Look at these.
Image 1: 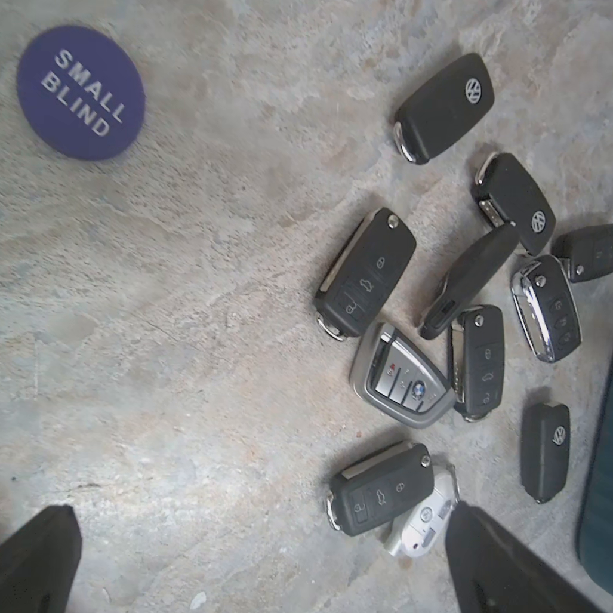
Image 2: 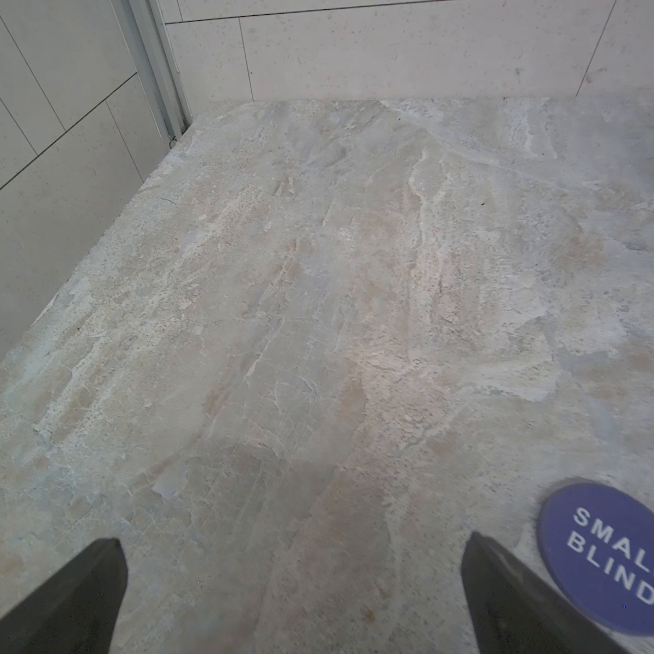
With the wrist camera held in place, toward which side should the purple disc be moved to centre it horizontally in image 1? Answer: right
